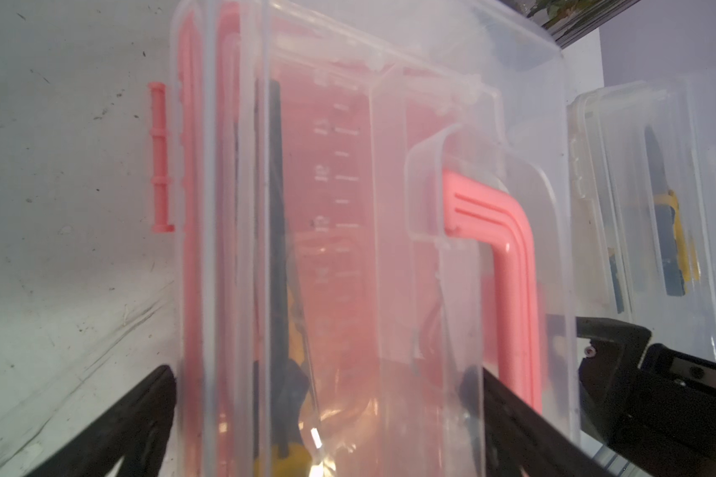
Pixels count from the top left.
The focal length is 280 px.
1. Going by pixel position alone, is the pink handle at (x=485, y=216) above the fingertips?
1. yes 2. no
1
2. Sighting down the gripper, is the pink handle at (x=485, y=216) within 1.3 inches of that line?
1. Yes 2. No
2
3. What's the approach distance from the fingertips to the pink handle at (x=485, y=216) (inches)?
0.6 inches.
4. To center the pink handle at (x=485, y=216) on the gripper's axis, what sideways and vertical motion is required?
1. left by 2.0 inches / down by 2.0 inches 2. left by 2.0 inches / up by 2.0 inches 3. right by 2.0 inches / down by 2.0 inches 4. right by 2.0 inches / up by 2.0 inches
4
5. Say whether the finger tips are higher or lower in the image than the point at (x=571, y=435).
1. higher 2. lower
1
